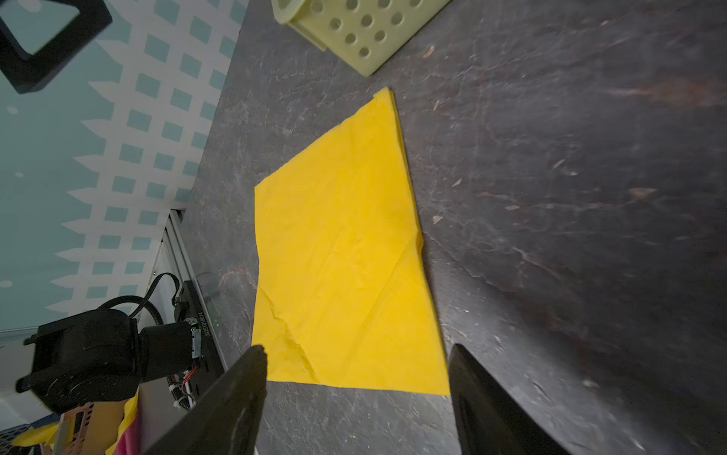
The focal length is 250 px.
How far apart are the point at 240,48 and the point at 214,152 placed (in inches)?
6.37

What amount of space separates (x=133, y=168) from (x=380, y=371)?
0.570 m

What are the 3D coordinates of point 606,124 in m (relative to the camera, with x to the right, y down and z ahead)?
(0.114, -0.040, 0.116)

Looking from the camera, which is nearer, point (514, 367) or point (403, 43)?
point (514, 367)

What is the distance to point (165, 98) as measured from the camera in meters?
0.467

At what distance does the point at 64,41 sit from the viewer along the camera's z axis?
0.546 feet

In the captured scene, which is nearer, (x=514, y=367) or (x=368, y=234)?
(x=514, y=367)

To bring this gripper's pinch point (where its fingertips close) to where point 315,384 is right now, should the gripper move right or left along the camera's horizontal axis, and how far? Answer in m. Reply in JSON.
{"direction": "left", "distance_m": 0.033}

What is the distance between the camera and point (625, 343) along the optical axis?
0.341 feet

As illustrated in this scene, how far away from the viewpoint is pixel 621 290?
106 mm

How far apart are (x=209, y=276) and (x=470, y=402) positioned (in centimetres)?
39.8

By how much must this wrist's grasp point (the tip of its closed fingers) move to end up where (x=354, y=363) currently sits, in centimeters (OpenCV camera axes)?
(-0.1, 5.1, 9.6)

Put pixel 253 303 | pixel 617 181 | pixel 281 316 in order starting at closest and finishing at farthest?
pixel 617 181 → pixel 281 316 → pixel 253 303

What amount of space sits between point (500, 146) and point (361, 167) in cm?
10.1

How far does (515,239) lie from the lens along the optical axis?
13.3cm

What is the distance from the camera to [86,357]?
256mm

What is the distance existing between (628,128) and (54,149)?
2.224 ft

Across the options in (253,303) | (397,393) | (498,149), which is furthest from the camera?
(253,303)

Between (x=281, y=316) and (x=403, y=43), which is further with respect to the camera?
(x=281, y=316)

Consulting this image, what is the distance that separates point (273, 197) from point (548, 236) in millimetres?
253

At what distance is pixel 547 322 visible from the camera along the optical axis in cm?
12.1

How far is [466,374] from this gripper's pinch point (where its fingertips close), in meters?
0.039

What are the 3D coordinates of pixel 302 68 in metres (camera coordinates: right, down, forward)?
(-0.061, -0.157, 0.285)

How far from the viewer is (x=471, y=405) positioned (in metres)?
0.079

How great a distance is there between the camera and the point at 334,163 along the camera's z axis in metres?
0.231

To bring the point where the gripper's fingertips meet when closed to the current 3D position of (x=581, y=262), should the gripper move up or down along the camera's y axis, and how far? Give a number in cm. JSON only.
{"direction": "up", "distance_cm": 3.1}

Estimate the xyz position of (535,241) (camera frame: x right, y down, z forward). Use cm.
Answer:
(9.0, 1.1, 12.8)
